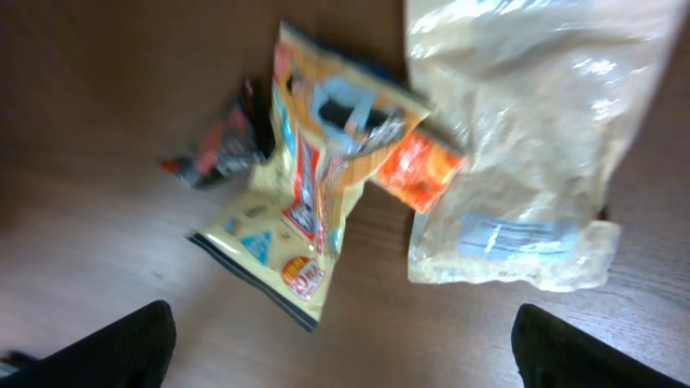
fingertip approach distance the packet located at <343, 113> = 177mm.
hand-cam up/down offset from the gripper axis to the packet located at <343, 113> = 19mm up.
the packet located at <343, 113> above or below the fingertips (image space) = Above.
